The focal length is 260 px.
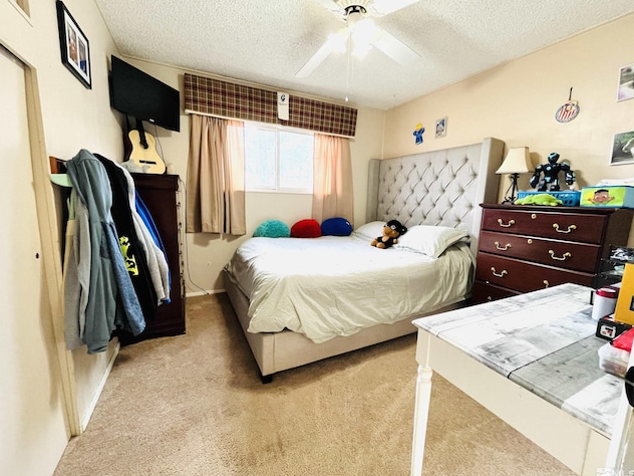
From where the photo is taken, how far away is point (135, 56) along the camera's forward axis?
2489 millimetres

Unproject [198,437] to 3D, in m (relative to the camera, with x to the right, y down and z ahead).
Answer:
(-0.56, 0.94, 1.23)

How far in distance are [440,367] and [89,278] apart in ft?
4.69

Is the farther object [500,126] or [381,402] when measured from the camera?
[500,126]

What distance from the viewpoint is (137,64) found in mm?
2541

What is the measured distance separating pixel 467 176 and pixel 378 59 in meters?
1.37

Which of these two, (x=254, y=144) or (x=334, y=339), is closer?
(x=334, y=339)

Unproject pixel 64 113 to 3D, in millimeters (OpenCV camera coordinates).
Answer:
(-1256, -617, 1298)

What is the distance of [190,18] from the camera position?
6.21 feet

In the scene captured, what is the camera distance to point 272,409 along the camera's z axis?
1395mm

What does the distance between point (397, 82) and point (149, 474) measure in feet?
11.5

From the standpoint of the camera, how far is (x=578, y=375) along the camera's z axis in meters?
0.53

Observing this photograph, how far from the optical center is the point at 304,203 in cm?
342

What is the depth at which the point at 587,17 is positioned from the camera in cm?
176

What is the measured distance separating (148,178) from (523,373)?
2237 millimetres

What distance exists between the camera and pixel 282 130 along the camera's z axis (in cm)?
320

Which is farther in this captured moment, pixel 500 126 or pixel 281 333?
pixel 500 126

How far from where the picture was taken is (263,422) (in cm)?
132

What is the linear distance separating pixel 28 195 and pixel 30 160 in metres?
0.15

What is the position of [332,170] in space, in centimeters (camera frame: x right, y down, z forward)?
(21, -90, 348)

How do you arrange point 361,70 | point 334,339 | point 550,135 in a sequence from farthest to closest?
point 361,70 → point 550,135 → point 334,339

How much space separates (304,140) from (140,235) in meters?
2.41

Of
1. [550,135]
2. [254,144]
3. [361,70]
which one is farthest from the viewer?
[254,144]
